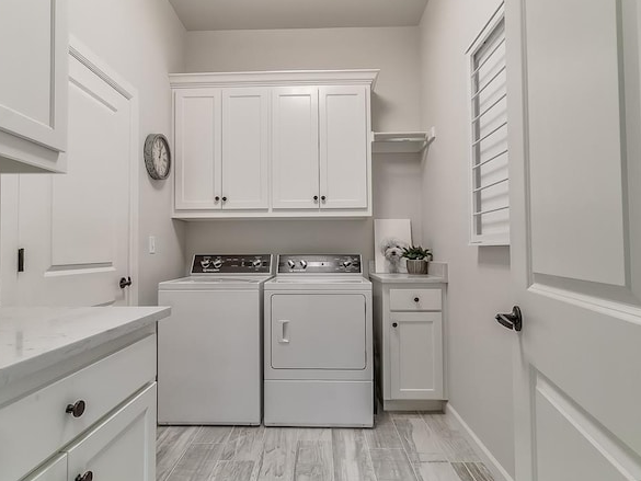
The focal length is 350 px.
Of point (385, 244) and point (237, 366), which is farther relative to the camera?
point (385, 244)

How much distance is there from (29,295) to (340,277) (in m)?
1.80

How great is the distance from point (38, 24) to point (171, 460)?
187 centimetres

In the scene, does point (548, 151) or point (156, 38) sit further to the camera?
point (156, 38)

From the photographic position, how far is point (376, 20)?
2790 mm

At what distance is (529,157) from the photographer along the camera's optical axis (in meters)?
0.81

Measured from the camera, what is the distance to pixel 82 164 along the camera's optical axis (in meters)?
1.63

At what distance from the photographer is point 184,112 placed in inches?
103

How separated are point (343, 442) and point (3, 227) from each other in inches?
72.6

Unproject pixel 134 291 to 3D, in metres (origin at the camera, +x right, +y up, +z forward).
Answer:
(-1.09, -0.30, 2.02)

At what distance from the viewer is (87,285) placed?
164 cm

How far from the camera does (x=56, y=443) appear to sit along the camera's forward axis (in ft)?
2.13

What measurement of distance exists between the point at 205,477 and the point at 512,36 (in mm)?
2051

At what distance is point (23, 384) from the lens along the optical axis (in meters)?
0.58

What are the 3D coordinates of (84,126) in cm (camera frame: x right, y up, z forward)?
(-111, 54, 165)

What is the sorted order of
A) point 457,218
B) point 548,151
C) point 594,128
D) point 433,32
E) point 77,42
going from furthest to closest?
point 433,32 > point 457,218 > point 77,42 > point 548,151 > point 594,128

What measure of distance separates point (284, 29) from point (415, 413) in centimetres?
309

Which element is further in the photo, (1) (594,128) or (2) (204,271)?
(2) (204,271)

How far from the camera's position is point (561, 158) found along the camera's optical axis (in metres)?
0.67

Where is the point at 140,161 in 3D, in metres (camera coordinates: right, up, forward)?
(-1.10, 0.48, 2.13)

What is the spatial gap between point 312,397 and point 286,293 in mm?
653

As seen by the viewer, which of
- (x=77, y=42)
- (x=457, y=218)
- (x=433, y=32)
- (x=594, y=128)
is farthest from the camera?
(x=433, y=32)

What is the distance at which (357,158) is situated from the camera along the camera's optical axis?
8.33 ft
